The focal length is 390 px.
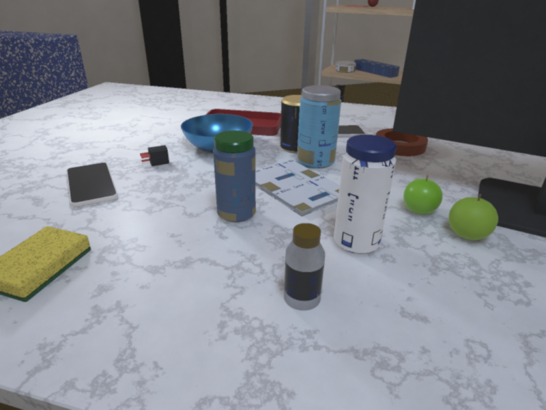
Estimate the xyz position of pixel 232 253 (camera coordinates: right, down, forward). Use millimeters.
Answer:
(-56, 67, 534)

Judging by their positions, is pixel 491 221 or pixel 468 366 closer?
pixel 468 366

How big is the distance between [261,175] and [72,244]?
34.5 cm

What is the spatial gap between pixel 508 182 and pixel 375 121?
1.338ft

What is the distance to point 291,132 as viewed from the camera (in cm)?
82.3

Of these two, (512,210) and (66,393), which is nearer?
(66,393)

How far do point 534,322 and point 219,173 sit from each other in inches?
16.97

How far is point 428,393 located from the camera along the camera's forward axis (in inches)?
14.08

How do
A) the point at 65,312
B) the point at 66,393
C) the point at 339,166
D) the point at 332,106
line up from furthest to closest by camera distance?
the point at 339,166, the point at 332,106, the point at 65,312, the point at 66,393

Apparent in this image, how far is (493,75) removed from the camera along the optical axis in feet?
1.929

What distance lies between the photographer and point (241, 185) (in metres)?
0.566

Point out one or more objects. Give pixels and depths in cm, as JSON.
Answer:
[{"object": "jar", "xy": [319, 126], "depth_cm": 73.0}, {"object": "plug", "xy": [156, 155], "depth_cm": 76.5}, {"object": "bowl", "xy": [212, 128], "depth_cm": 91.1}]

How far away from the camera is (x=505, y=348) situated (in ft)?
1.323

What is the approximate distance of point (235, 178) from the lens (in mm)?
558

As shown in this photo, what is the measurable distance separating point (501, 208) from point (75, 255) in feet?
2.131

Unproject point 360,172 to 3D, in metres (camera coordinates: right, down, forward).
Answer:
(0.107, -0.040, 0.475)

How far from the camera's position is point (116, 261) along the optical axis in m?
0.516

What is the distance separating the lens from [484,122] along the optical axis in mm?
622
